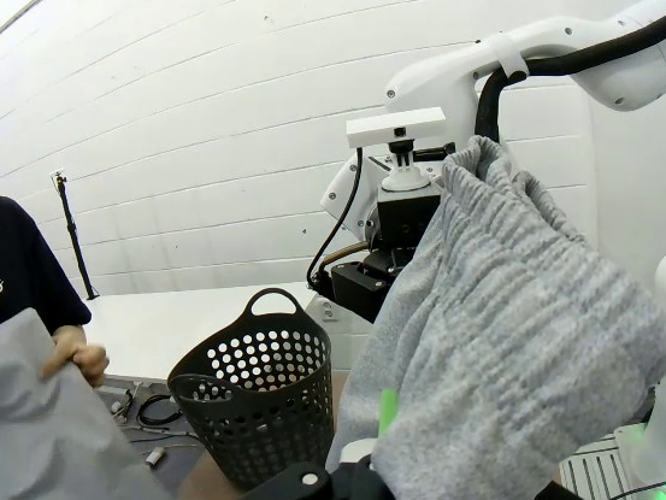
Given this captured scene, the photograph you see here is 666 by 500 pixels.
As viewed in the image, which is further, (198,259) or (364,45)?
(198,259)

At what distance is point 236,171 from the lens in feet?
6.307

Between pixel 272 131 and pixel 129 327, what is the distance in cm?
101.9

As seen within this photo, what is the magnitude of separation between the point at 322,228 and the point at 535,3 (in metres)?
1.331

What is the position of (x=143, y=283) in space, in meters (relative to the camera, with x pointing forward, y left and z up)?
(2.237, 1.038, -0.180)

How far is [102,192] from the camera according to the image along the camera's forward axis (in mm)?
2140

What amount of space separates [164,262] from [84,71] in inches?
45.31

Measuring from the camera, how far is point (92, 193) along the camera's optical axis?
2.160 m

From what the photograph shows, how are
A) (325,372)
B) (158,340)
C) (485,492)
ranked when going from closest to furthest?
(485,492)
(325,372)
(158,340)

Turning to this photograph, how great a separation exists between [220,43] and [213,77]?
163 mm

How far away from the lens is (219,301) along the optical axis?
1396 mm

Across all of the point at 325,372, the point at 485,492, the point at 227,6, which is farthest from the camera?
the point at 227,6

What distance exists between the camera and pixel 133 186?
81.89 inches

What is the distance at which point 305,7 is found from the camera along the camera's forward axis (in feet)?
5.557

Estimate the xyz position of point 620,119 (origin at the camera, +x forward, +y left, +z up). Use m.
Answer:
(1.474, -1.188, 0.547)

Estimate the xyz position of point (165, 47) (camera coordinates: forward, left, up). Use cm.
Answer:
(185.3, 80.8, 98.5)

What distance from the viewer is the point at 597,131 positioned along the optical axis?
1523 millimetres

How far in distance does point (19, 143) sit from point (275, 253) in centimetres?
187.0

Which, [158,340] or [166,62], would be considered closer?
[158,340]

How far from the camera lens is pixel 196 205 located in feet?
6.606

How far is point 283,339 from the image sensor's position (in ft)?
2.357

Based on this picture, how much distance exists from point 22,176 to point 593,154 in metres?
3.146

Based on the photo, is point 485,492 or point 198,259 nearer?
point 485,492
